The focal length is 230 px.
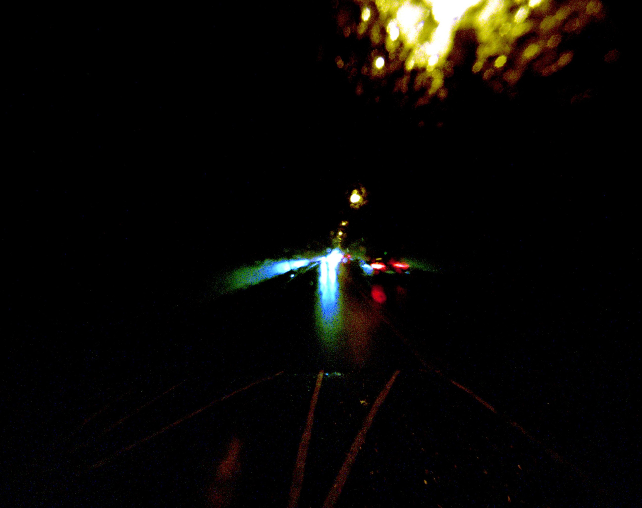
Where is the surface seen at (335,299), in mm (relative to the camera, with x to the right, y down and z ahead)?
(489, 1576, 8310)

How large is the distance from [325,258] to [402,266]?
32.9 m

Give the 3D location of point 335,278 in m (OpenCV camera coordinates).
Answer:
(0.89, 1.48, 15.43)

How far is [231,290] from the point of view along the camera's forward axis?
27.9 feet

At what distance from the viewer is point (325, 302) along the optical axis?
7839 millimetres

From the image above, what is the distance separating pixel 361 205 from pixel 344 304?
31.0 feet

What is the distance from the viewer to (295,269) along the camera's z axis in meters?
23.5

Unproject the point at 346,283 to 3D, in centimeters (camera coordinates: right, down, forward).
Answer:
(133, 150, 1257)

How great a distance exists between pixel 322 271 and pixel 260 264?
9.78 meters

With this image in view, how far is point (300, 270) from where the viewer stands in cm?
2159

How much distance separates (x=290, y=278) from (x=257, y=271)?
2952 mm

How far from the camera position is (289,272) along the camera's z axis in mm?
19878

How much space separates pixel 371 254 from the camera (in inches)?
1474

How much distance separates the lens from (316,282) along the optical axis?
13328 mm

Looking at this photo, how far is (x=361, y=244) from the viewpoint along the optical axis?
49513 millimetres

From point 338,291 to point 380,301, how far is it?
2.68m

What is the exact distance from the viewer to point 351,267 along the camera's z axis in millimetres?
26399
